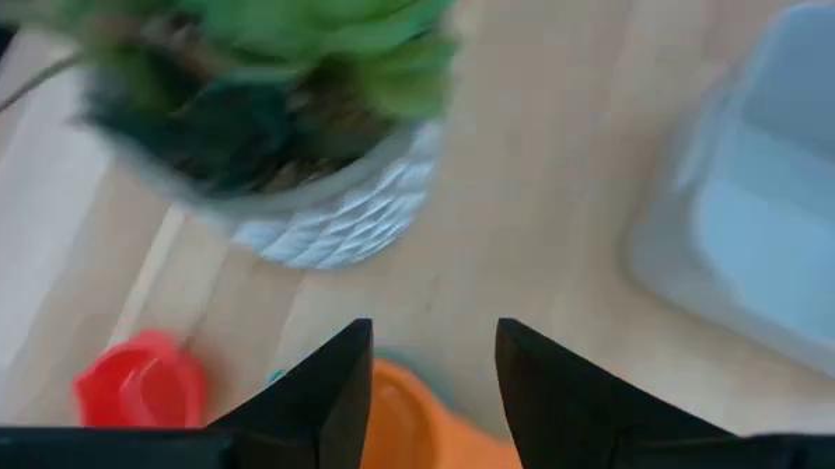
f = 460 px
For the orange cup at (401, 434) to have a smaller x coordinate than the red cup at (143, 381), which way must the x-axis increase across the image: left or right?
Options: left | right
left

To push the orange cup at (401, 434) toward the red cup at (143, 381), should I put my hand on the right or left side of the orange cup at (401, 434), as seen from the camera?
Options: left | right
right

